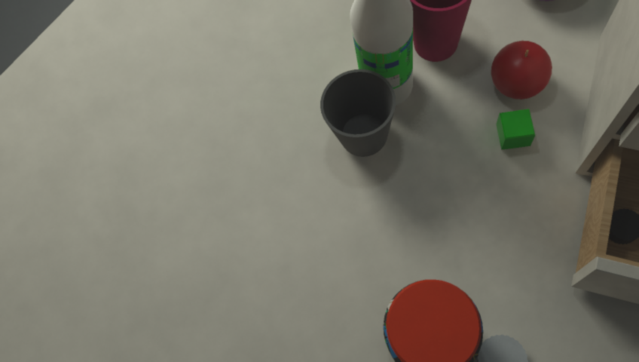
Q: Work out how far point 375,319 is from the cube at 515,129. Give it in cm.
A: 24.5 cm
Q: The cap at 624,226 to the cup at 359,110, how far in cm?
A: 29.7 cm
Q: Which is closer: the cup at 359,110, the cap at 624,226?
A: the cap
